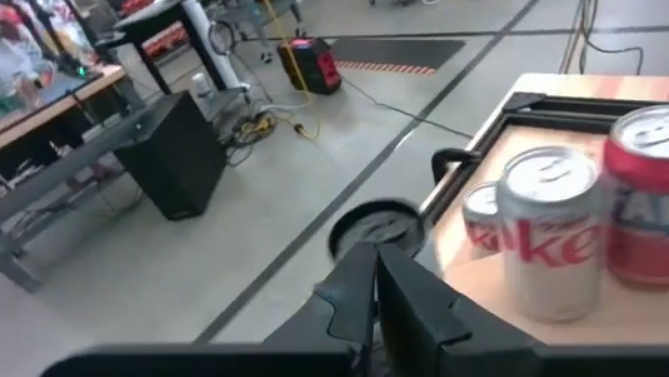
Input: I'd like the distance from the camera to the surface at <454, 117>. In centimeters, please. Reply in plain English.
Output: Relative to the camera, the surface at <454, 117> sits at a depth of 227.9 cm.
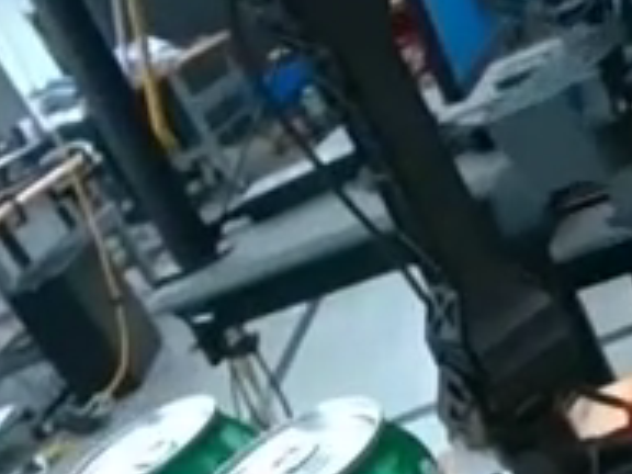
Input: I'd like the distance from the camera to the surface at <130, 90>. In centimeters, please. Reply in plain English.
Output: Relative to the camera, the surface at <130, 90> sits at a depth of 116.8 cm.
